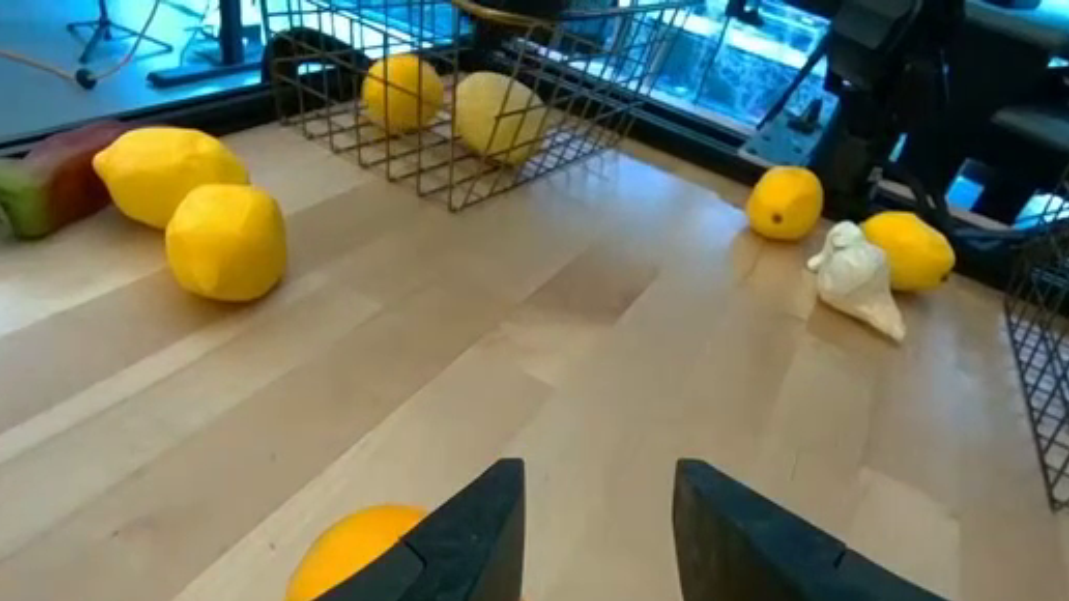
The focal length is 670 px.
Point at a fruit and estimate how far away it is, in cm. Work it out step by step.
Position in the image: (782, 208)
Endpoints: (748, 203), (821, 203)
Size in pixels = 821 - 748 = 73 px
Real size ≈ 5.0 cm
Distance = focal length · real size / size in pixels = 670 · 5.0 / 73 = 45.9 cm
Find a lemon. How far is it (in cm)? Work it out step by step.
Position in the image: (400, 86)
Endpoints: (369, 71), (434, 115)
Size in pixels = √((434 - 369)² + (115 - 71)²) = 78 px
Real size ≈ 5.3 cm
Distance = focal length · real size / size in pixels = 670 · 5.3 / 78 = 45.5 cm
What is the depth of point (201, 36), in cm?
292.2
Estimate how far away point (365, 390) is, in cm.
28.5
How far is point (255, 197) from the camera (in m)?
0.31
